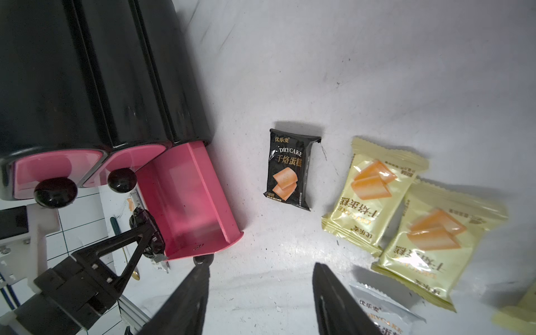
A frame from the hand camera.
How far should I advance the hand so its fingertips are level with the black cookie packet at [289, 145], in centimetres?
11.2 centimetres along the approach axis.
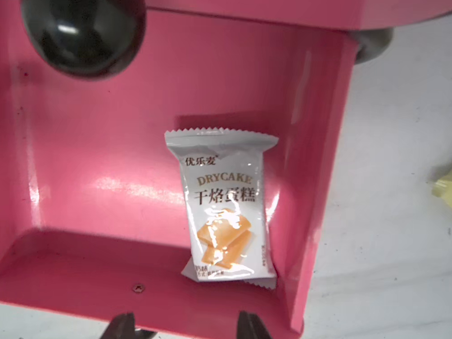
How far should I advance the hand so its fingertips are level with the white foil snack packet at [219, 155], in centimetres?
8.4 centimetres along the approach axis.
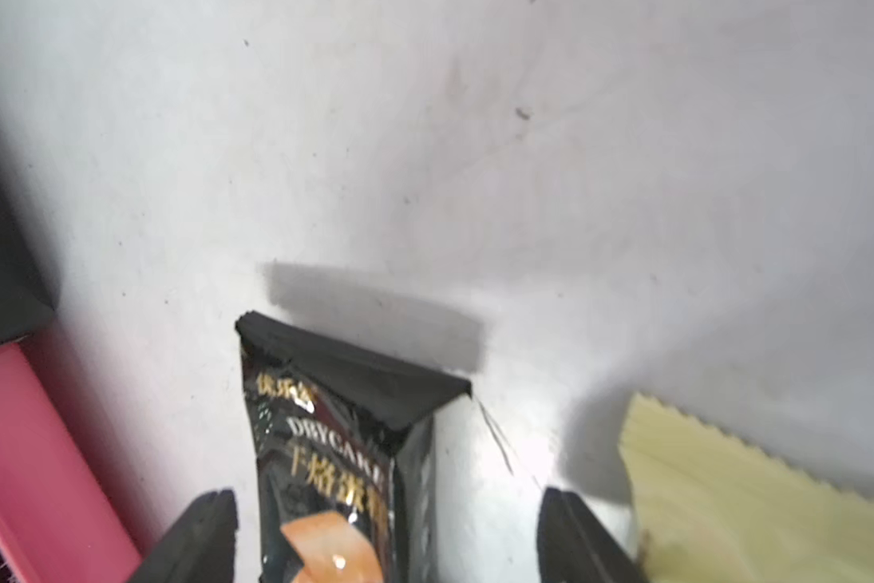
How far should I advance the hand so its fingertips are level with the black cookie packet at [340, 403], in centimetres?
1.3 centimetres along the approach axis.
